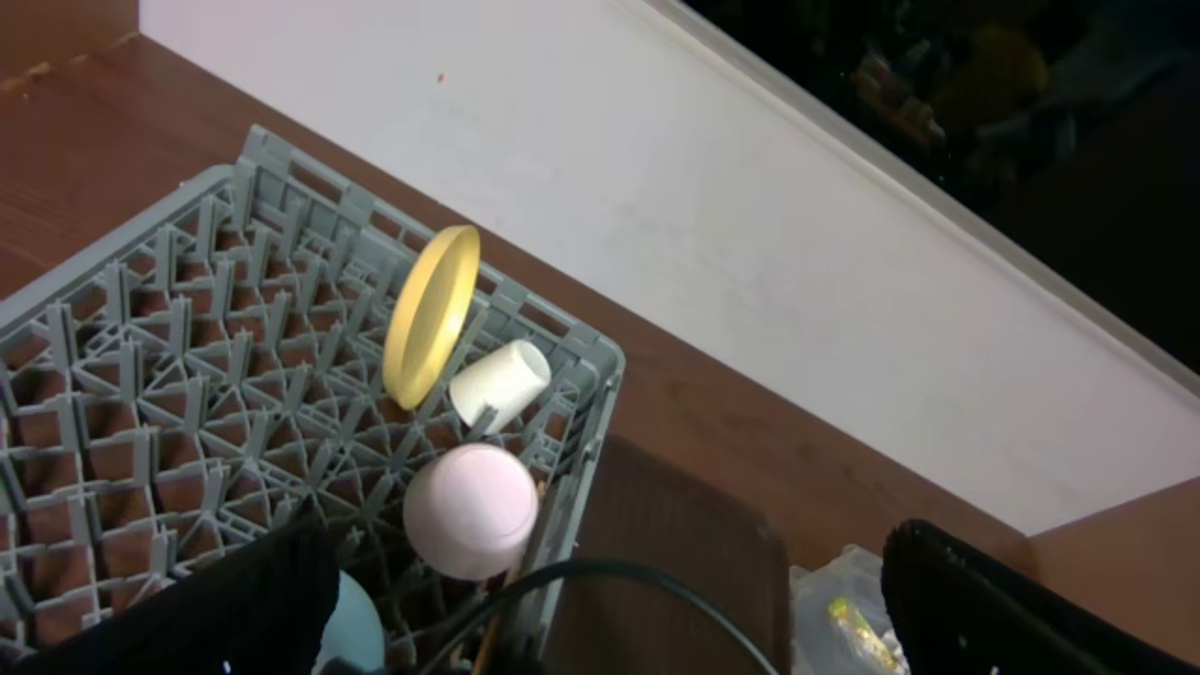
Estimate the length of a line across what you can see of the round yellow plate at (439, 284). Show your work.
Real size ~ 16.9 cm
Edges: (399, 403), (458, 227)
Size in the image = sqrt((458 - 399)**2 + (403 - 227)**2) = 186 px
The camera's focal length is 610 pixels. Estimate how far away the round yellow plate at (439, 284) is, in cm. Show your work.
Depth = focal length * real size / size in the image = 610 * 16.9 / 186 = 55.4 cm
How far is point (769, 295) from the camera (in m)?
0.856
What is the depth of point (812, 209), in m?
0.756
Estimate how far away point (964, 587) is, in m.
0.075
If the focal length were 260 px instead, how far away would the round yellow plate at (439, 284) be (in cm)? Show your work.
Depth = focal length * real size / size in the image = 260 * 16.9 / 186 = 23.6 cm
